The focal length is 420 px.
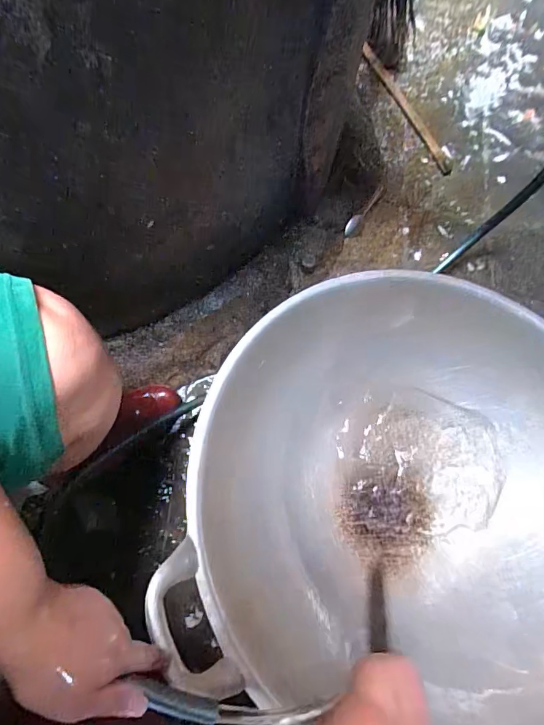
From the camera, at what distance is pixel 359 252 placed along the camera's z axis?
92.2 cm

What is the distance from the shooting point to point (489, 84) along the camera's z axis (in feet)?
3.559

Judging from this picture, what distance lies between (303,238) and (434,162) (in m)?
0.434

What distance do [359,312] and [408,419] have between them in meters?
0.234

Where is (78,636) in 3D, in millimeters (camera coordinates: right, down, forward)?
(-144, 204, 311)

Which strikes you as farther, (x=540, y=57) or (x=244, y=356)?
(x=540, y=57)

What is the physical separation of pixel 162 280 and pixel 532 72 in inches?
44.80

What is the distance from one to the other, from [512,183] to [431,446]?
2.267 feet

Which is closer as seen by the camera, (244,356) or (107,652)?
(107,652)

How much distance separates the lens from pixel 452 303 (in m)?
0.725

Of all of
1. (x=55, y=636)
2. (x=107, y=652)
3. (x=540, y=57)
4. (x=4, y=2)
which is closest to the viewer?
(x=4, y=2)

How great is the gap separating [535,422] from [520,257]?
427mm

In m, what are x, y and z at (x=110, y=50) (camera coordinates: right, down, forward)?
(-0.119, -0.230, 0.308)

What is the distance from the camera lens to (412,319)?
753 mm

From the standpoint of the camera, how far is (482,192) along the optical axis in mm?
1012

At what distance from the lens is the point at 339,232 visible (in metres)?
0.922

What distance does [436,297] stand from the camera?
723 millimetres

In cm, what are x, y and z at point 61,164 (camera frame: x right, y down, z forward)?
(-18.4, -17.4, 36.6)

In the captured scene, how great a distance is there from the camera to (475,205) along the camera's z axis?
39.32 inches

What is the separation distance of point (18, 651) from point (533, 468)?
763mm

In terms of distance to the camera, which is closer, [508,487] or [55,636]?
[55,636]

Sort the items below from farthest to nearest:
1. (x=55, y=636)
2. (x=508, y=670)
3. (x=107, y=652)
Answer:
(x=508, y=670)
(x=107, y=652)
(x=55, y=636)

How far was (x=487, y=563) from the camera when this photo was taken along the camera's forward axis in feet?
2.260
